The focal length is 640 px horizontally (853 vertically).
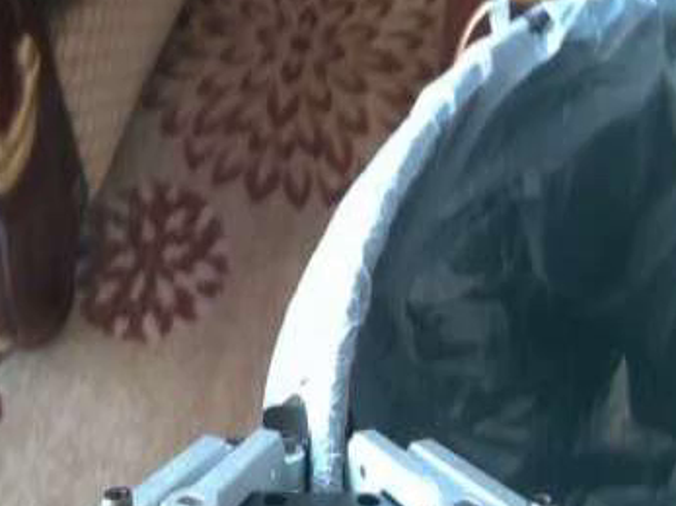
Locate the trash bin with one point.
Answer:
[579,324]

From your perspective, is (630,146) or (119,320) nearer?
(630,146)

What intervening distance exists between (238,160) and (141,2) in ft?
0.73

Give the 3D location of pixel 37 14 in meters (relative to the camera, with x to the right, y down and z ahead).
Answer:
(-0.300, -0.179, 0.591)

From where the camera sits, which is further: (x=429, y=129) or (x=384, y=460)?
(x=429, y=129)

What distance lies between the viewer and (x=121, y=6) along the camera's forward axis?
804 millimetres

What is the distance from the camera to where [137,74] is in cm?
89.7

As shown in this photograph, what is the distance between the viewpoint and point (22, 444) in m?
0.71

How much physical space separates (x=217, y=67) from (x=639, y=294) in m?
0.88

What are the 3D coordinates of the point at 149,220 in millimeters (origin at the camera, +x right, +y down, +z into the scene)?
(-275, -35, 884)

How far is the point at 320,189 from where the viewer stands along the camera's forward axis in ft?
3.08

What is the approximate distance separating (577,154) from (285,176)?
73.1cm

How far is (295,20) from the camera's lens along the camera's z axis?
3.638 ft

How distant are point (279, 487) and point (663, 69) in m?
0.16

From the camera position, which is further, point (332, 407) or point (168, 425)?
point (168, 425)

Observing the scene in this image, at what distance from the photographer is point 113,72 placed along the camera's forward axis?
2.676ft

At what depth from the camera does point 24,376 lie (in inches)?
29.47

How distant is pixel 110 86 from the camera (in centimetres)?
80.9
